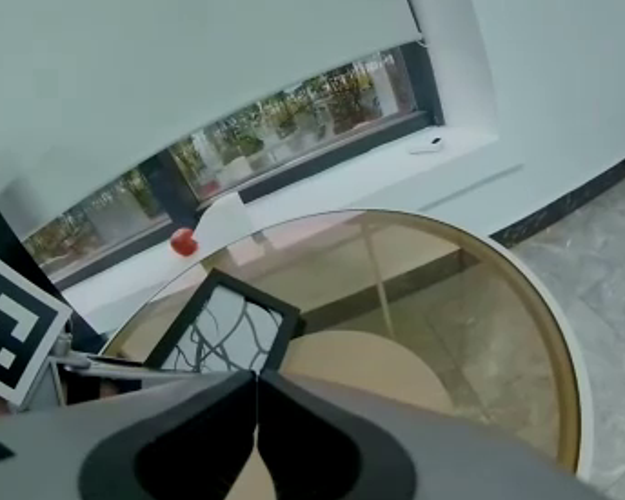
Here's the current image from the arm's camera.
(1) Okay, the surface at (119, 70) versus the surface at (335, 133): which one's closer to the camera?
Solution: The surface at (119, 70)
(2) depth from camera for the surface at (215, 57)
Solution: Approximately 576 mm
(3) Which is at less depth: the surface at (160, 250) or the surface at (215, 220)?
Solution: The surface at (215, 220)
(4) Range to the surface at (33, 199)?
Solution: Approximately 619 mm
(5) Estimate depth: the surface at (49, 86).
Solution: Approximately 485 mm
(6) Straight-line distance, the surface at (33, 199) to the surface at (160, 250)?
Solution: Approximately 484 mm
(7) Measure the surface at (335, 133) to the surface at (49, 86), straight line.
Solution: Approximately 940 mm
